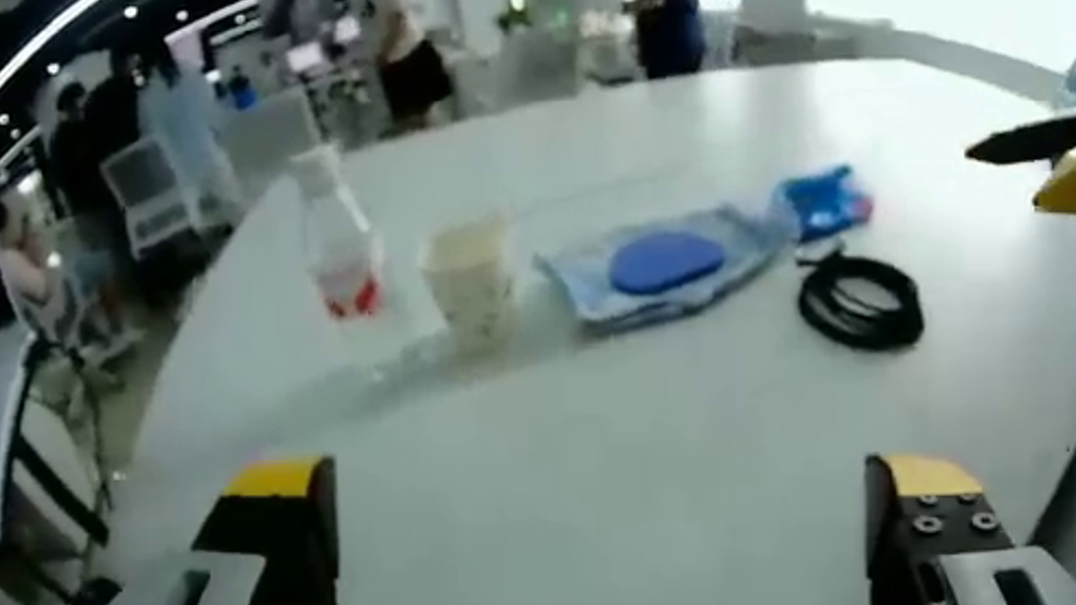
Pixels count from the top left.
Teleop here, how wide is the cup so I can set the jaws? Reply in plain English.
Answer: Looks like 59 mm.
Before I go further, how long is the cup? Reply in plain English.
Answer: It's 98 mm long.
